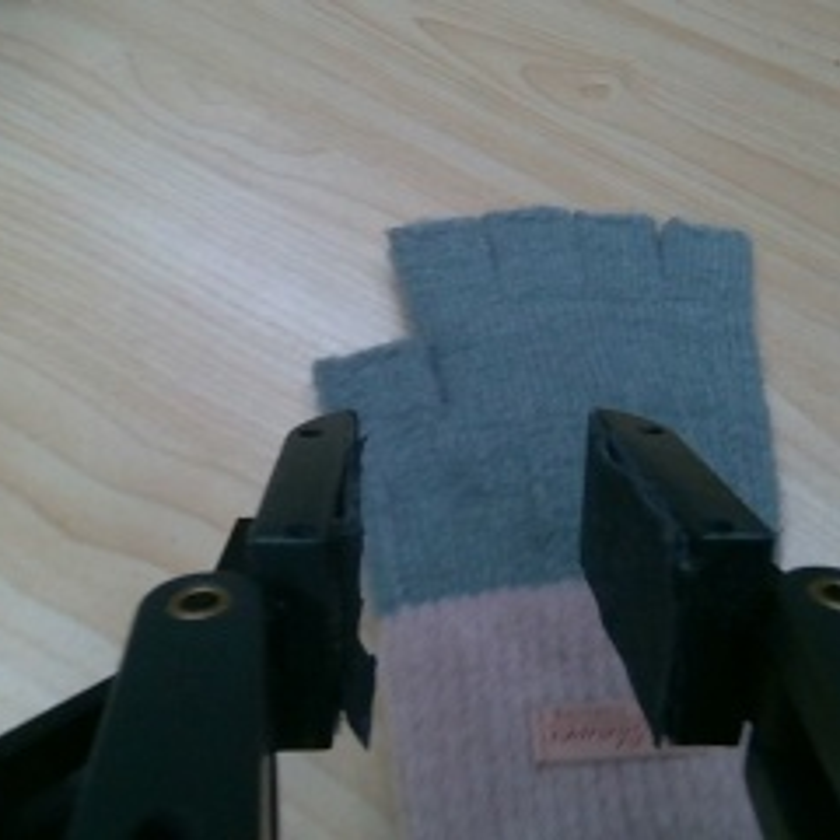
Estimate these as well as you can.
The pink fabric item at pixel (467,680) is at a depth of 15.3 cm.
